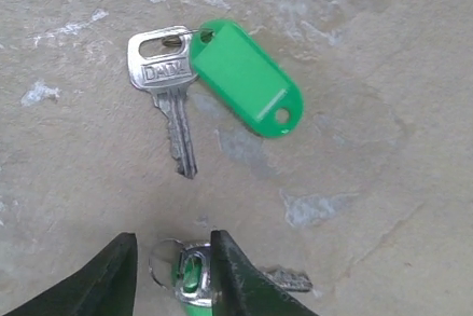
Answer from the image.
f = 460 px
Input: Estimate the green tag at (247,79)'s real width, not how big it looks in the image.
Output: About 0.022 m
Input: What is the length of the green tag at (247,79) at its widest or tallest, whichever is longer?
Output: About 0.048 m
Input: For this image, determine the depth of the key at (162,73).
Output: About 0.163 m
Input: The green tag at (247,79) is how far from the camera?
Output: About 0.162 m
